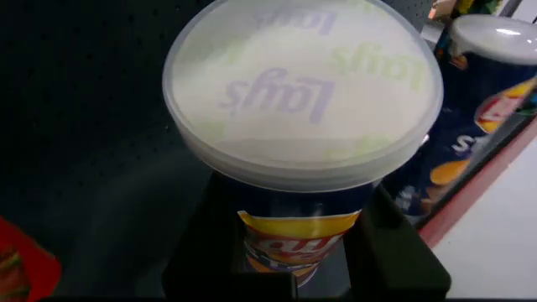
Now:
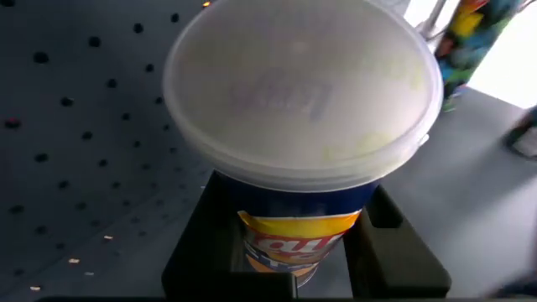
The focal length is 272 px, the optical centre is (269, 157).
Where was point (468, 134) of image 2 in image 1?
hidden
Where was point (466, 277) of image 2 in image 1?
hidden
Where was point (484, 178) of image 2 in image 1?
hidden
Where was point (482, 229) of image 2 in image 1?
hidden
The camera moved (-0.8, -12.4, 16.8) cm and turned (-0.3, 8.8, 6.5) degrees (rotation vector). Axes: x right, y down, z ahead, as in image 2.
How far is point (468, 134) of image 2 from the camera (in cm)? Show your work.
Same point in image 1: hidden, so can't triangulate
Depth ≈ 38.0 cm
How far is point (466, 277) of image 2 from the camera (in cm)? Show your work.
Same point in image 1: hidden, so can't triangulate
Depth ≈ 23.8 cm
